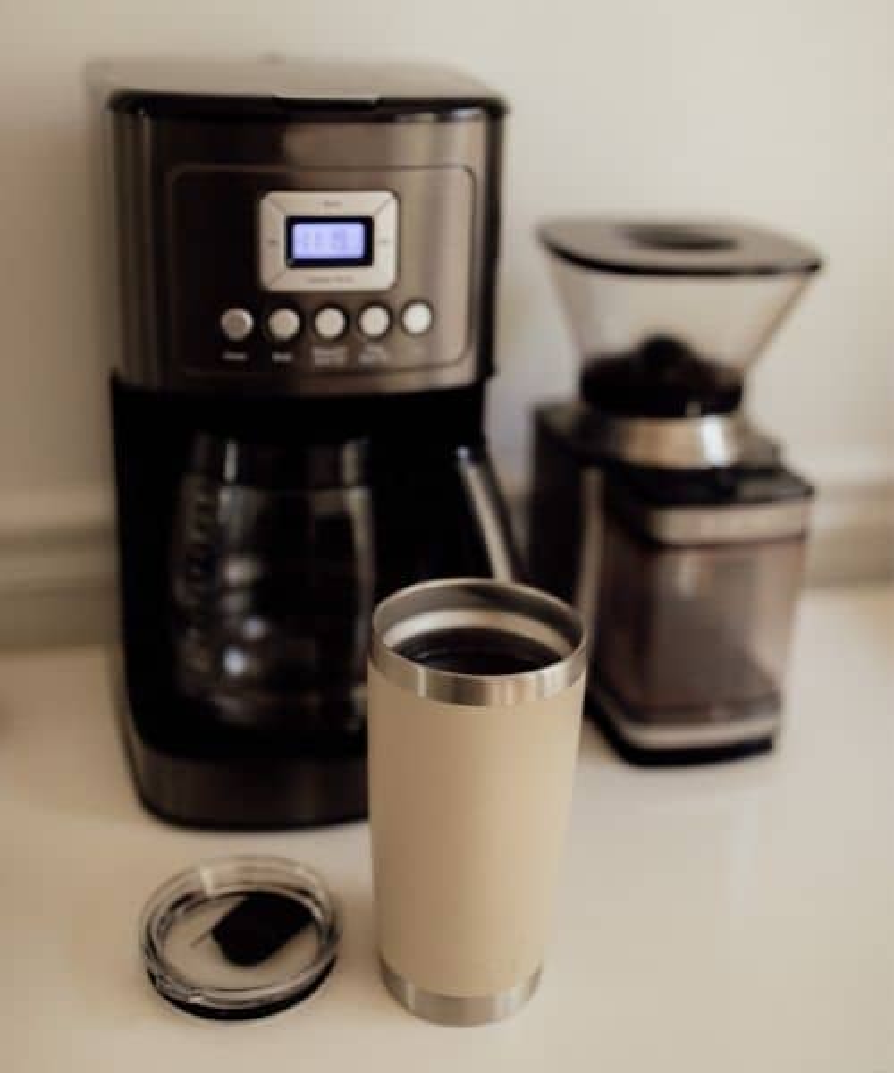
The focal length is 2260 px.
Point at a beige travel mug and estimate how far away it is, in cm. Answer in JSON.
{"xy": [469, 789], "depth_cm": 90.2}
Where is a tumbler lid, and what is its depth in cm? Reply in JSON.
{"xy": [240, 937], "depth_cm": 98.0}
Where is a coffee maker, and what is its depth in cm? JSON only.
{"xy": [294, 410], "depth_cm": 106.1}
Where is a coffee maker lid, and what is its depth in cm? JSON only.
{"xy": [288, 86], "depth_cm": 100.0}
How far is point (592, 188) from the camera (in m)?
1.257
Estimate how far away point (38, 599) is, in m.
1.245
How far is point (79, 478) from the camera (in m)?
1.229
